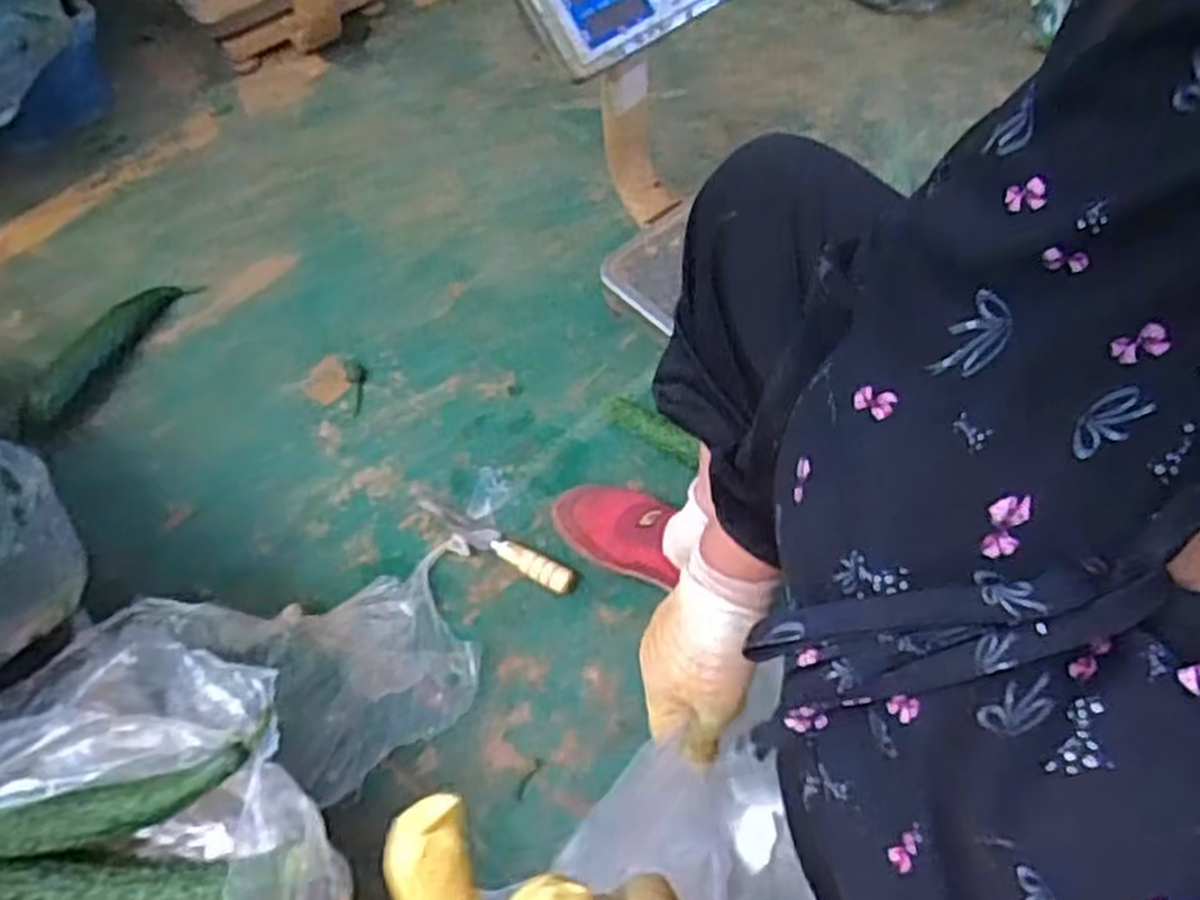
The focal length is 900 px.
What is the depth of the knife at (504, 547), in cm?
91.8
